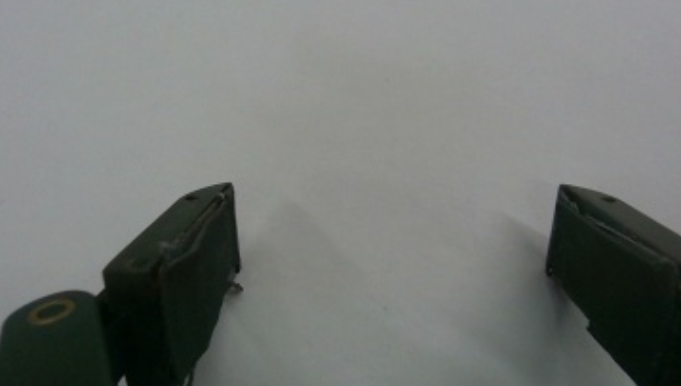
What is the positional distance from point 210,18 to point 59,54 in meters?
0.052

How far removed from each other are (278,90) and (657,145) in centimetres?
11.8

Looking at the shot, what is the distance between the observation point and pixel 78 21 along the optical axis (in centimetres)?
15.1

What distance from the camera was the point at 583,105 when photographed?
0.127 m

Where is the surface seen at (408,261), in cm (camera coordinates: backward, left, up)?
(-10.7, -1.8, -1.8)

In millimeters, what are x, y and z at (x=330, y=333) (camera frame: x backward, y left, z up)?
(-100, 2, -34)

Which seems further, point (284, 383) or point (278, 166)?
point (278, 166)

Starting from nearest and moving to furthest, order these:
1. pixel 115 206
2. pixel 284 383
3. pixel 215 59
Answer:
pixel 284 383 → pixel 115 206 → pixel 215 59

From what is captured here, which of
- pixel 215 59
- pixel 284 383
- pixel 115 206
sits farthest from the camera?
pixel 215 59

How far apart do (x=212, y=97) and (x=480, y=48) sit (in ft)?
0.299

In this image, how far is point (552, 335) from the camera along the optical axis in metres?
0.098

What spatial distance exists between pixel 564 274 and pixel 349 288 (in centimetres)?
4.9

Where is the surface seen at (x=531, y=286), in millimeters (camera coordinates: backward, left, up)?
(-103, -49, -24)

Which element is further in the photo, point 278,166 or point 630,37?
point 630,37

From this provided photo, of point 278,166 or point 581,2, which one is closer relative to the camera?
point 278,166

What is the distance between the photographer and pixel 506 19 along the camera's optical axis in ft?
0.477

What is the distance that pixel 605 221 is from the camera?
2.88 inches

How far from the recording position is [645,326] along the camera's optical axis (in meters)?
0.063

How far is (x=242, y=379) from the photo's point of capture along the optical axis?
0.315 ft

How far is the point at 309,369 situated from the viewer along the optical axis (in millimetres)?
97

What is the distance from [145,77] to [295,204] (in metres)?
0.070

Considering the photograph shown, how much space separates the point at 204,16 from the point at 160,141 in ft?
0.179

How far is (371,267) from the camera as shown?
0.106m
